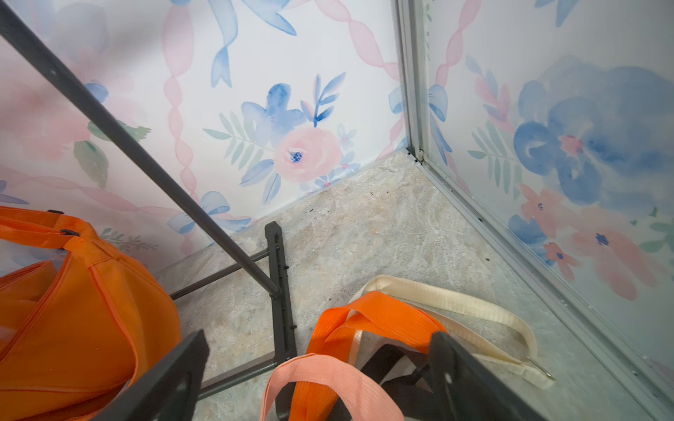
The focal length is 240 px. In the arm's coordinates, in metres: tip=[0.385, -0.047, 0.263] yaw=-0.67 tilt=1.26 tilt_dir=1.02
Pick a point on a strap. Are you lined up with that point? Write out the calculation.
Strap: pixel (368, 402)
Spot straight below the gripper: (393, 408)
Gap right in the picture ≈ -0.027 m
Gap up in the picture ≈ 0.008 m
Picture right, in the arm's axes = (cos(yaw), sin(yaw)) = (cos(-0.67), sin(-0.67)) = (0.784, -0.621)
Picture up, in the arm's axes = (-sin(yaw), cos(yaw)) = (0.621, 0.784)
Move = gap right · picture right + gap up · picture up = -0.027 · (0.784, -0.621) + 0.008 · (0.621, 0.784) = (-0.016, 0.023) m
Target = tip + move = (0.385, -0.047) + (-0.016, 0.023) = (0.369, -0.024) m
Distance to move = √((-0.016)² + 0.023²) = 0.028 m
Lined up (within 0.02 m)? 0.028 ≥ 0.02, so no
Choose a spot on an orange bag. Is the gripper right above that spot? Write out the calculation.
Orange bag: pixel (90, 322)
Spot straight below the gripper: (393, 408)
Gap right in the picture ≈ -0.411 m
Gap up in the picture ≈ 0.099 m
Picture right, in the arm's axes = (cos(yaw), sin(yaw)) = (cos(-0.67), sin(-0.67)) = (0.784, -0.621)
Picture up, in the arm's axes = (-sin(yaw), cos(yaw)) = (0.621, 0.784)
Move = gap right · picture right + gap up · picture up = -0.411 · (0.784, -0.621) + 0.099 · (0.621, 0.784) = (-0.261, 0.333) m
Target = tip + move = (0.385, -0.047) + (-0.261, 0.333) = (0.124, 0.286) m
Distance to move = √((-0.261)² + 0.333²) = 0.423 m
Lined up (within 0.02 m)? 0.423 ≥ 0.02, so no
